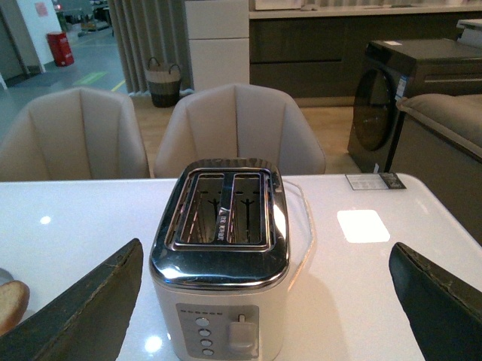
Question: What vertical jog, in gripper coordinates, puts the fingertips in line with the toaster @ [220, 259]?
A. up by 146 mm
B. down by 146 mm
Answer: B.

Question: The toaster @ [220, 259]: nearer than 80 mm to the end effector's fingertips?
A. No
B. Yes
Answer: A.

